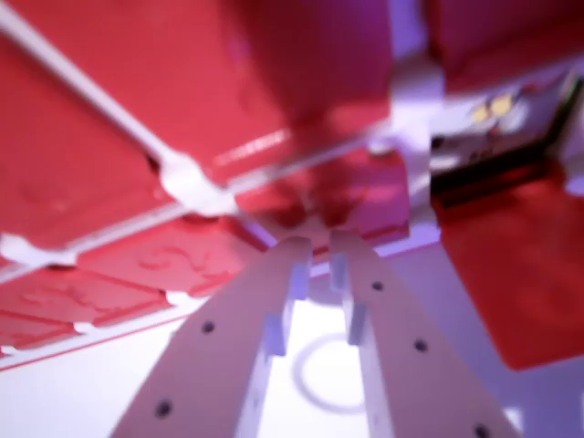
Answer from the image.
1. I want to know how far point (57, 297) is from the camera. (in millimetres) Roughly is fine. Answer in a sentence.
The z-distance from the camera to point (57, 297) is 71 millimeters.
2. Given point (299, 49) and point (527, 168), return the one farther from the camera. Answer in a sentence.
Of point (299, 49) and point (527, 168), the one with the larger depth is point (527, 168).
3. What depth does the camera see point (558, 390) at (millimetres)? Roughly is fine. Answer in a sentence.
Point (558, 390) has a depth from the camera of 101 millimeters.
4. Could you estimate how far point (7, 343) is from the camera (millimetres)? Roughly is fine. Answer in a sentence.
In this image, the depth of point (7, 343) is roughly 92 millimeters.
